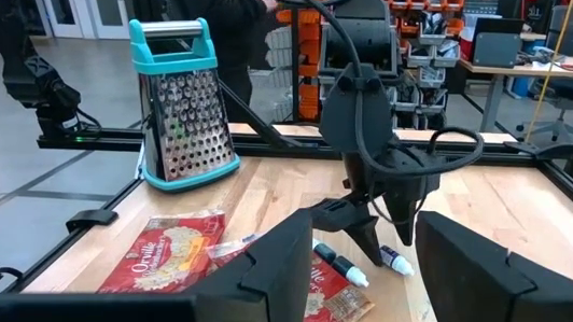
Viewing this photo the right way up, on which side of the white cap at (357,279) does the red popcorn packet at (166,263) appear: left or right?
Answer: Left
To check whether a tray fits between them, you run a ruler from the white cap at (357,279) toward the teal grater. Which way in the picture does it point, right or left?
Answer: Left
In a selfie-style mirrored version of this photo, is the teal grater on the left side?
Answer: No
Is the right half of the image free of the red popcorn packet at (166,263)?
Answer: Yes
